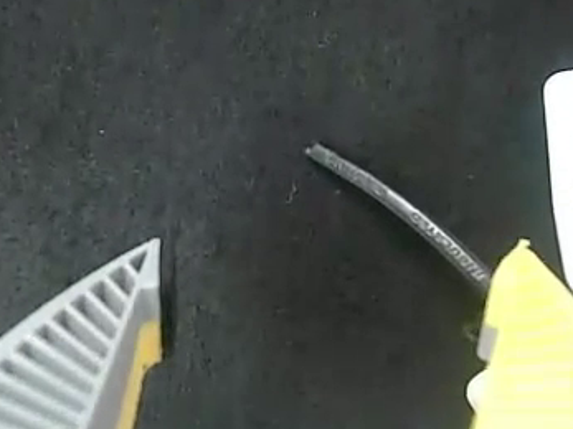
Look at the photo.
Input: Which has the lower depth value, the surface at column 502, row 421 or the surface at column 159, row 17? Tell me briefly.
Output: Pretty sure it's the surface at column 502, row 421.
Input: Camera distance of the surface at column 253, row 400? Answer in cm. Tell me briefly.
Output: 16.9cm, roughly.
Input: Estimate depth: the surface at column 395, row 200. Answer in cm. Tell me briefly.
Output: Somewhere near 17.2cm.
